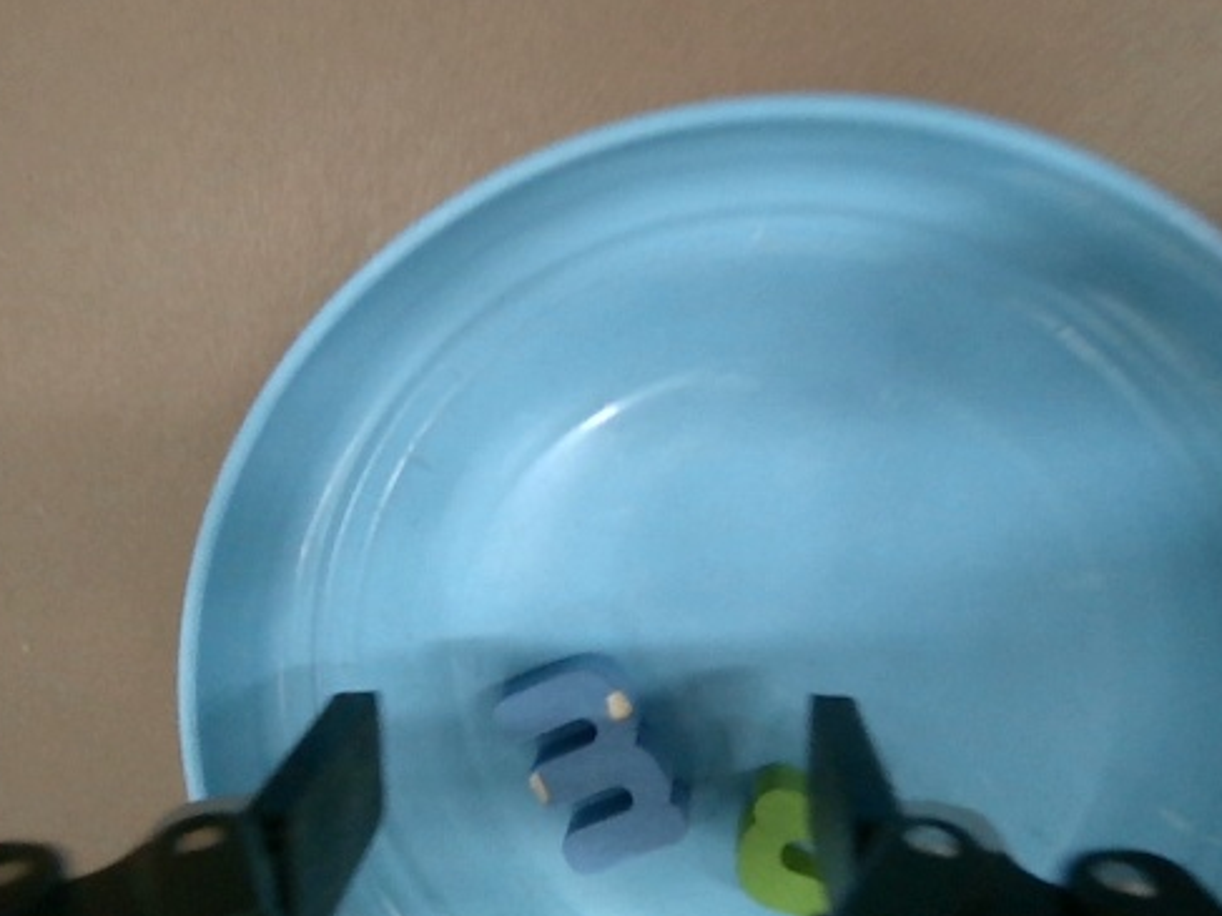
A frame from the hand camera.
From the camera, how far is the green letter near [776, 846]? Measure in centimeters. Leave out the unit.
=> 16.9
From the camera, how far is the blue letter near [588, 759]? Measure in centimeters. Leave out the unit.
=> 17.1
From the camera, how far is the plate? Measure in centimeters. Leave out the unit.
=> 16.7
